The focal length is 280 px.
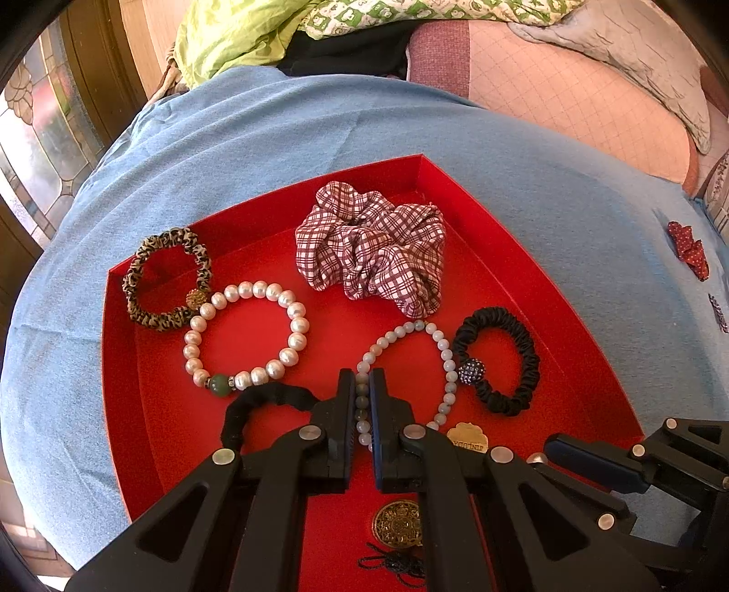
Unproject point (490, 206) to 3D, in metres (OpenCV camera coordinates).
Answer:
(0.107, -0.082, 0.206)

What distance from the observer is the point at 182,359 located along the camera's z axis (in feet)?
0.435

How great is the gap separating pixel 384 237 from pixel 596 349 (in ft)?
0.418

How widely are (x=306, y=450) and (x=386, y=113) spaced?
35.6 cm

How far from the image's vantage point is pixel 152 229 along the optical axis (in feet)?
0.617

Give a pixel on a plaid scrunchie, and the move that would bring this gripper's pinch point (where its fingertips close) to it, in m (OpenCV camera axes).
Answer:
(374, 246), offset (0.006, -0.062, 0.002)

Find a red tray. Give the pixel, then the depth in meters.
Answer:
(137, 410), 0.109 meters

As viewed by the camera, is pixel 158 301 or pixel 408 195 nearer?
pixel 158 301

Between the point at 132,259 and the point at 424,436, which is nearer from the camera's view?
the point at 424,436

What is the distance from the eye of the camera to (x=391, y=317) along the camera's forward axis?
0.149 meters

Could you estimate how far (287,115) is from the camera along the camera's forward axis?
0.278 meters

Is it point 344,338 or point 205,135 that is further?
point 205,135

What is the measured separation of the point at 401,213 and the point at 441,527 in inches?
5.55

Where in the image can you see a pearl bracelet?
(248, 335)

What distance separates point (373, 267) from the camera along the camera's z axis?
0.133 meters

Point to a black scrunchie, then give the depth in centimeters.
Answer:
(501, 364), 13.5 centimeters

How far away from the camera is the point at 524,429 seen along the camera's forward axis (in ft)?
0.383

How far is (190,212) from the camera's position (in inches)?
7.78

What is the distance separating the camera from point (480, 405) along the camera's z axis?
125 millimetres

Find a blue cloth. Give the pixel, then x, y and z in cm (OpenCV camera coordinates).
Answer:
(274, 137), at (-9.4, -17.7, 24.8)

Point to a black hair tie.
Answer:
(255, 401)

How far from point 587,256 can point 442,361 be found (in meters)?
0.172

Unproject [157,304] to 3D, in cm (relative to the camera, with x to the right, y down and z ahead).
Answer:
(-13.6, 0.0, 14.9)
